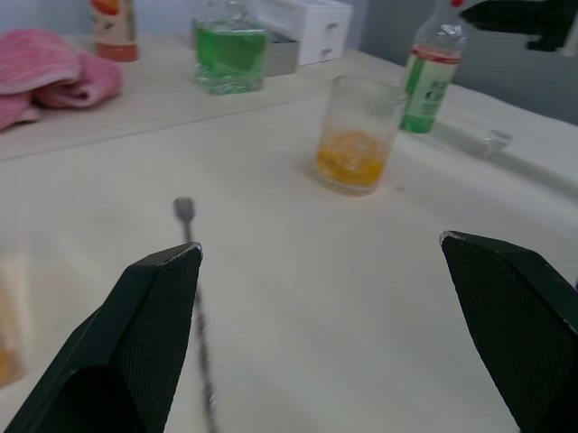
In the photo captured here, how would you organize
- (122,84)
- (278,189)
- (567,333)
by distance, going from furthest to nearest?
(122,84)
(278,189)
(567,333)

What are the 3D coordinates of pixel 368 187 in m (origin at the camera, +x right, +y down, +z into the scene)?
(0.077, -0.027, 0.339)

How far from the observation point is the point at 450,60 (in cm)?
43.9

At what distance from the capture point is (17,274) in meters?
0.205

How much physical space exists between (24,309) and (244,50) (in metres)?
0.416

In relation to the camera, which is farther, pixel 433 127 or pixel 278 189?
pixel 433 127

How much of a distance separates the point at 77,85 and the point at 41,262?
246 mm

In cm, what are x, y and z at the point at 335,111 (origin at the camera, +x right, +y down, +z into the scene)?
(4.2, -9.0, 30.9)

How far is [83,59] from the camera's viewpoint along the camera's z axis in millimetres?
405

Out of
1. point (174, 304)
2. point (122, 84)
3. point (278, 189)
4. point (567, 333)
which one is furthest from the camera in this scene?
point (122, 84)

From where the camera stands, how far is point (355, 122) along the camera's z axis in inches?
11.84

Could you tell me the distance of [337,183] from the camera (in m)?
0.333

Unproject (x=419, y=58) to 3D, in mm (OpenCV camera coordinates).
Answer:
(169, -200, 451)

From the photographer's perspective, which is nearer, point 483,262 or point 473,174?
point 483,262

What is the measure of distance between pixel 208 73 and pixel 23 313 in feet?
1.264

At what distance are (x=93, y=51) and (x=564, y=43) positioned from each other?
59.7cm

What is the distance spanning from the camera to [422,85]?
45.8 cm

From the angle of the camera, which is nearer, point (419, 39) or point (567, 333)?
point (567, 333)

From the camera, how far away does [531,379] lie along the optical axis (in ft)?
0.215

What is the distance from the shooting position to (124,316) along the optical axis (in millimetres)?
62

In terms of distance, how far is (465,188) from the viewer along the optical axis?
385mm

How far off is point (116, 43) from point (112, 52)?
15 millimetres

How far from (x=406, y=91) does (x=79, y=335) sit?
0.496 meters
